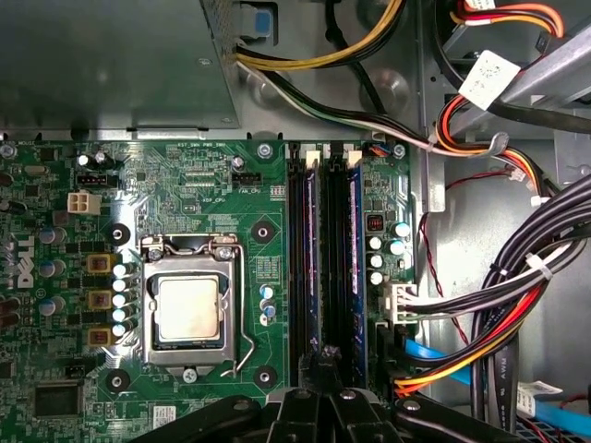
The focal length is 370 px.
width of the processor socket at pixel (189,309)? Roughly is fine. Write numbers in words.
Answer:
three centimetres
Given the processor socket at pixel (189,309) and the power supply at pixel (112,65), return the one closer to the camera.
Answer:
the power supply
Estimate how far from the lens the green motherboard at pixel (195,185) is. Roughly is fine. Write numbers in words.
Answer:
nineteen centimetres
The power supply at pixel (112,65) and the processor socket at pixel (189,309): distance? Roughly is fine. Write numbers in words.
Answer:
eleven centimetres
